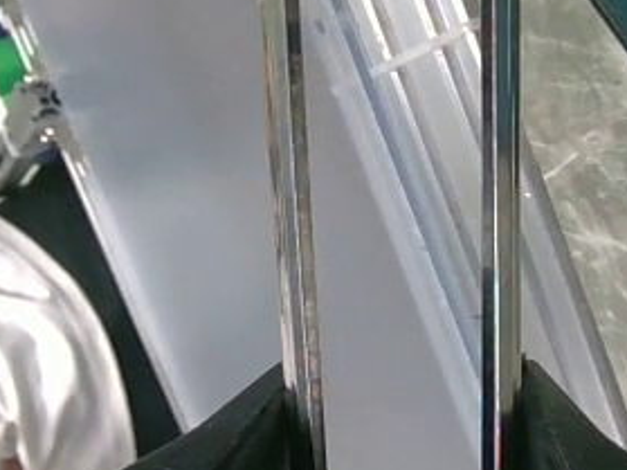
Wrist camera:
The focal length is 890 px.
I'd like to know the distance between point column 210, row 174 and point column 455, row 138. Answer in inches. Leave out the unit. 9.2
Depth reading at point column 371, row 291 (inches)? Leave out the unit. 15.1
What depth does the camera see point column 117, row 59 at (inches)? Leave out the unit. 22.4
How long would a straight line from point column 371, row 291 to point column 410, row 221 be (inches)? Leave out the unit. 2.4
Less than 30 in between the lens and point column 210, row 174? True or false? true
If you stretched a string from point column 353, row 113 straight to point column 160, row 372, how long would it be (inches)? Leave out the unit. 19.5
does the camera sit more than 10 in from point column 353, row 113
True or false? true
